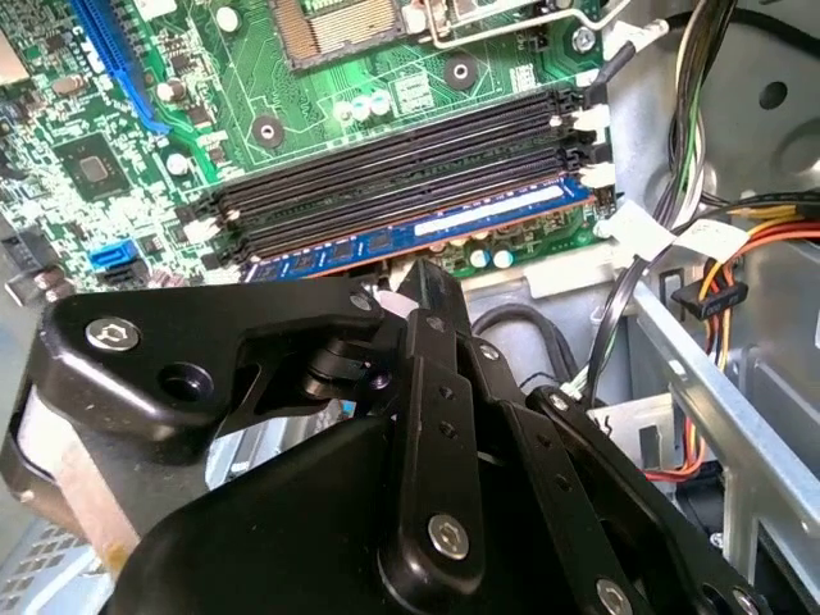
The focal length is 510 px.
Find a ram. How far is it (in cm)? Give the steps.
Pixel: (487, 221)
Edge pixels: (248, 280), (583, 187)
Size in the image = √((583 − 248)² + (280 − 187)²) = 348 px
Real size ≈ 12.9 cm
Depth = focal length × real size ÷ size in the image = 510 × 12.9 ÷ 348 = 18.9 cm
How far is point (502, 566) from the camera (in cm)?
7.1
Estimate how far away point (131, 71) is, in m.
0.173
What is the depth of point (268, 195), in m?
0.199
